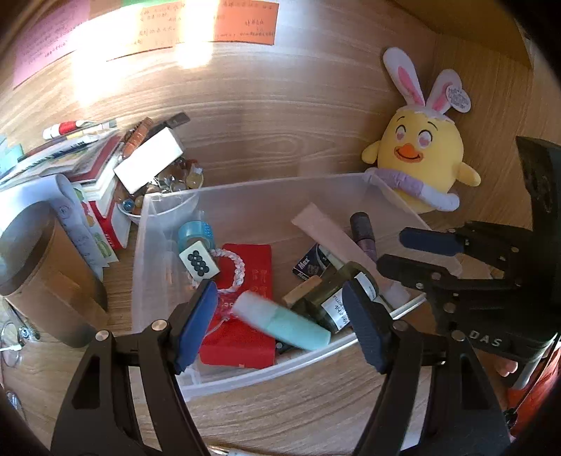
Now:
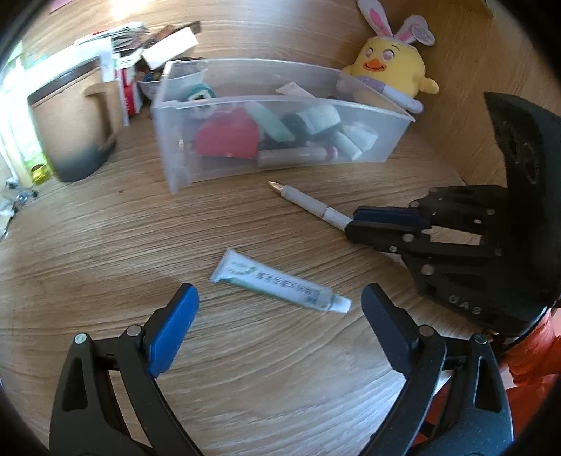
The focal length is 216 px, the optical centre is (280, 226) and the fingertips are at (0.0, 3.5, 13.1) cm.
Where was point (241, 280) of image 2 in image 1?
out of view
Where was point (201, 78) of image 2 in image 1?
[196, 204]
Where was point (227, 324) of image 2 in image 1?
out of view
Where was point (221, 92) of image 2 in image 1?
[221, 233]
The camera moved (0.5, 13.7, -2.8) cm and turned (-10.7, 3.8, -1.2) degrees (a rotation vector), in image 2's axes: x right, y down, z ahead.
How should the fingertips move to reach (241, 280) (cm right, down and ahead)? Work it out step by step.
Match in image 1: out of view, so can't triangulate
Estimated depth: about 12.1 cm
Right of the camera = (x - centre x) * depth / focal length = (241 - 280) * 12.1 / 216 = -2.2 cm
Down from the camera = (y - centre y) * depth / focal length = (280 - 226) * 12.1 / 216 = 3.0 cm
From the fingertips = (right, down, depth) - fingertips = (-2.2, 3.0, 12.1) - (0.0, 3.5, 13.1) = (-2.2, -0.5, -1.0) cm
Would the fingertips close on that exact spot? maybe
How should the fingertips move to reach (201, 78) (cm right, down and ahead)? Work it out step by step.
Match in image 1: (196, 204)
Lens distortion: too large to triangulate
Estimated depth: about 21.4 cm
Right of the camera: about -10.0 cm
Down from the camera: about -18.9 cm
From the fingertips = (right, down, depth) - fingertips = (-10.0, -18.9, 21.4) - (0.0, 3.5, 13.1) = (-10.0, -22.4, 8.3) cm
Would the fingertips close on that exact spot? no
